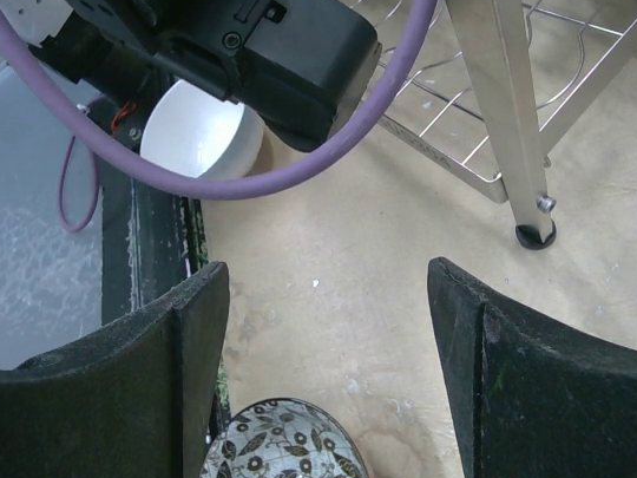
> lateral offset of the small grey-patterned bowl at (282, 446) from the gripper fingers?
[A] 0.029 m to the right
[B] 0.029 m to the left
B
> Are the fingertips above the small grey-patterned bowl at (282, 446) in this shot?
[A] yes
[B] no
A
